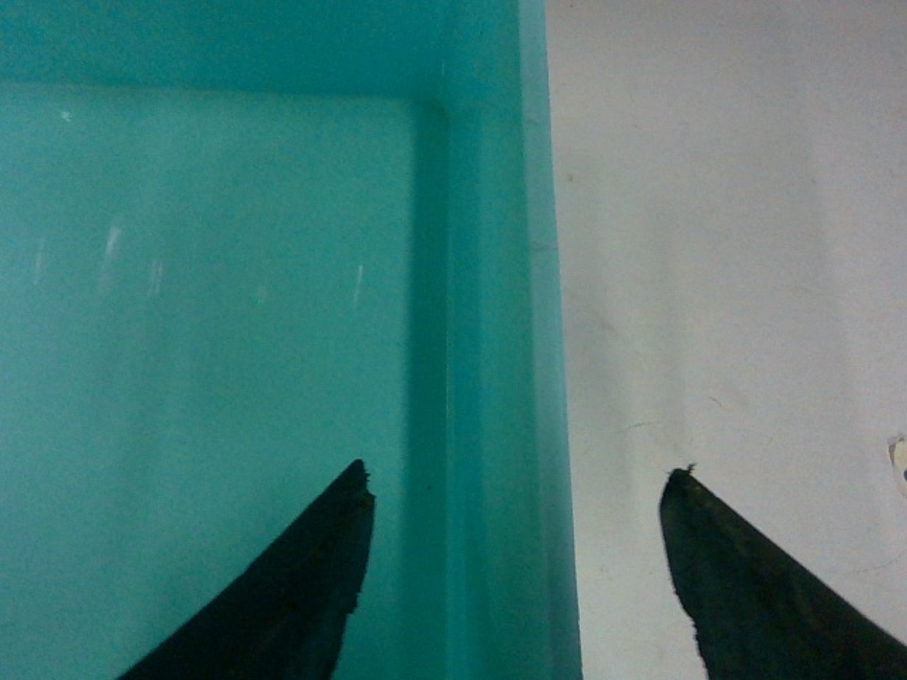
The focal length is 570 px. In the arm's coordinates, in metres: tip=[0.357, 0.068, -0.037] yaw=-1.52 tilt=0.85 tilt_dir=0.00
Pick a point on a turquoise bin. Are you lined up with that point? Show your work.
Turquoise bin: pixel (278, 247)
Going straight down, the gripper lands at: (514, 479)
Error right in the image ≈ -0.067 m
Error up in the image ≈ 0.079 m
Image right, in the arm's axes = (cos(yaw), sin(yaw)) = (cos(-1.52), sin(-1.52)) = (0.051, -0.999)
Image up, in the arm's axes = (-sin(yaw), cos(yaw)) = (0.999, 0.051)
Move = error right * image right + error up * image up = -0.067 * (0.051, -0.999) + 0.079 * (0.999, 0.051) = (0.076, 0.071) m
Goal = tip + move = (0.357, 0.068) + (0.076, 0.071) = (0.433, 0.139) m
Length of the move = sqrt(0.076^2 + 0.071^2) = 0.104 m
Lined up (within 0.02 m)? 0.104 >= 0.02, so no
